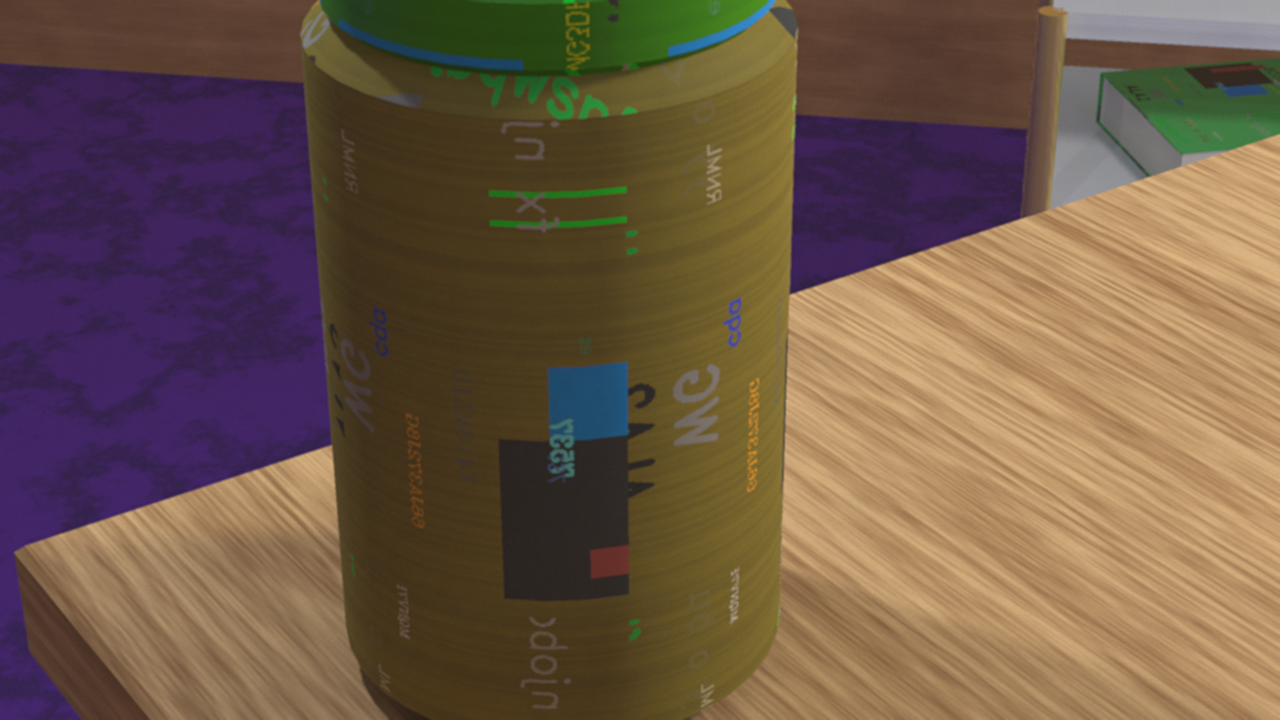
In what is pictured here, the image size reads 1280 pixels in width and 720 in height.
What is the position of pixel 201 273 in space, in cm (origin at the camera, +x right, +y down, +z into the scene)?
(-48.4, -9.5, 260.9)

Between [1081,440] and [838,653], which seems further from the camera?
[1081,440]

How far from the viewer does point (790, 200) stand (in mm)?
418

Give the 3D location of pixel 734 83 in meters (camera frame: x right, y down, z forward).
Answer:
(0.015, -0.045, 0.385)

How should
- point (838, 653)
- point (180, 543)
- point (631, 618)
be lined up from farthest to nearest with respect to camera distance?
point (180, 543) → point (838, 653) → point (631, 618)

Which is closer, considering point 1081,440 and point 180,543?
point 180,543

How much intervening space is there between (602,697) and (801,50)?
2.572 m

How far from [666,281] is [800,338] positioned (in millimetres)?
192

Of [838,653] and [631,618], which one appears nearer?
[631,618]

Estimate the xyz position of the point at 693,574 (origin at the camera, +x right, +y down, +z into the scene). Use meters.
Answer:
(0.010, 0.038, 0.424)

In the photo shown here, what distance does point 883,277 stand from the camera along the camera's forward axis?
2.001 feet

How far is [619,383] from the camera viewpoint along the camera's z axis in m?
0.398

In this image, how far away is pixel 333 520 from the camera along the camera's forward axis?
50.9 centimetres

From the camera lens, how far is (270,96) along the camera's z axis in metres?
3.052

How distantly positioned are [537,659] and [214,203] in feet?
7.889

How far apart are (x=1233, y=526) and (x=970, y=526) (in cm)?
5.6

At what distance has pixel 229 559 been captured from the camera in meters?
0.496

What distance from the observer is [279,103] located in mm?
3032

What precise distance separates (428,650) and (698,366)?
0.076 metres

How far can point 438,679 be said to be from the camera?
17.04 inches

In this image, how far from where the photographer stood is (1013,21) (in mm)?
2887

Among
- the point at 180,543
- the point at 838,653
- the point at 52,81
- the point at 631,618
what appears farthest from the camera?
the point at 52,81
